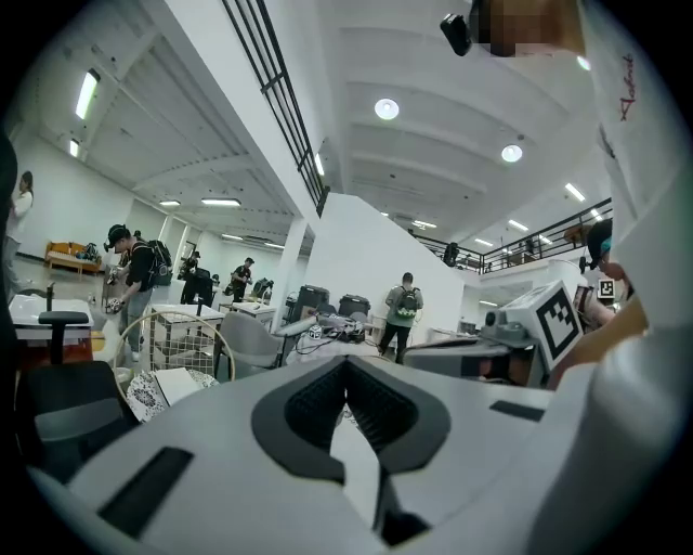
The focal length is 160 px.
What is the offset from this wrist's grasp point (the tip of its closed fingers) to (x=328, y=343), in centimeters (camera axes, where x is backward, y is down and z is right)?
(-109.3, 45.5, -13.6)

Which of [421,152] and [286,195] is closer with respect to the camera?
[286,195]

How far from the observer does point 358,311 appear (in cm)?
295.5

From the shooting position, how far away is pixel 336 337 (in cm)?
129.9

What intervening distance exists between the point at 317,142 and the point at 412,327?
4958mm

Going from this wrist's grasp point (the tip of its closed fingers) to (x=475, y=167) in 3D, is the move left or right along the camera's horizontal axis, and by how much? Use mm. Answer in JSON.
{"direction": "right", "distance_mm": 4443}

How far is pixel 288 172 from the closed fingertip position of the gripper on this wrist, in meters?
2.713

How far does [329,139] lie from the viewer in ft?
12.132

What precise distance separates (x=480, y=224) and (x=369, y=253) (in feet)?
22.423

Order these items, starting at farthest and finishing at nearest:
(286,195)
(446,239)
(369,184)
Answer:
(446,239), (369,184), (286,195)

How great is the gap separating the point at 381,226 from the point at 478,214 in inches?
226.37

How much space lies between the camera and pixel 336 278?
375.7 centimetres

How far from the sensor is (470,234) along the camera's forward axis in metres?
7.353

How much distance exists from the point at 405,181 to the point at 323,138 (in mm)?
3758

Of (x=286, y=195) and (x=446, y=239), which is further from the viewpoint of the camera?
(x=446, y=239)

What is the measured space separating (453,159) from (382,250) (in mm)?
4277

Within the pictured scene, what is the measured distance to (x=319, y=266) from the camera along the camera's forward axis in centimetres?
383.8

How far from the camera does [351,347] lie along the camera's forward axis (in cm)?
125.1

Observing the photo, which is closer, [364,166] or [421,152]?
[421,152]

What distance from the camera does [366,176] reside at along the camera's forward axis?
6.017 meters

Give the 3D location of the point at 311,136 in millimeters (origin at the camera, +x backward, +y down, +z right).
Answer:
(-2922, -3117, -751)

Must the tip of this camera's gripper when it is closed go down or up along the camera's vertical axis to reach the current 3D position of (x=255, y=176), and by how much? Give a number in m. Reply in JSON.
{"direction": "up", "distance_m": 1.780}

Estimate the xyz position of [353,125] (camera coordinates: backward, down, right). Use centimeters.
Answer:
(-396.4, -467.2, 25.2)

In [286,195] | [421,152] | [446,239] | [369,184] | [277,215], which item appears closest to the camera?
[286,195]

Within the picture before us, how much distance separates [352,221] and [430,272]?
2308mm

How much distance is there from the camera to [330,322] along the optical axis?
4.391ft

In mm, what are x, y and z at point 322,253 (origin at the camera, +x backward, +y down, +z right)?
(-3899, -578, -560)
